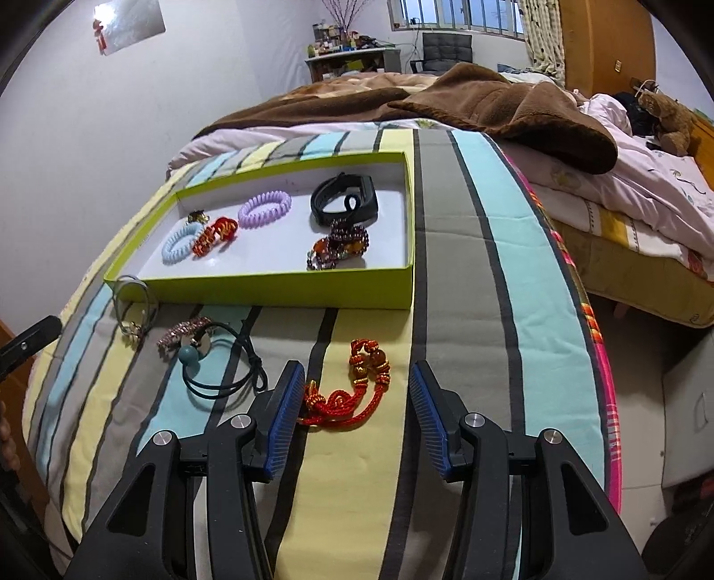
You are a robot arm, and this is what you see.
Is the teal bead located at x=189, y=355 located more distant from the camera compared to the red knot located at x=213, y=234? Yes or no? no
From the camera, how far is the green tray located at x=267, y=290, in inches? 6.1 inches
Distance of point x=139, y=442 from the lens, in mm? 115 millimetres
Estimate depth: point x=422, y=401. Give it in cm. 9.5 centimetres
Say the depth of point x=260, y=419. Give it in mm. 79 millimetres
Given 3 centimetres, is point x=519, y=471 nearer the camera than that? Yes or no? no
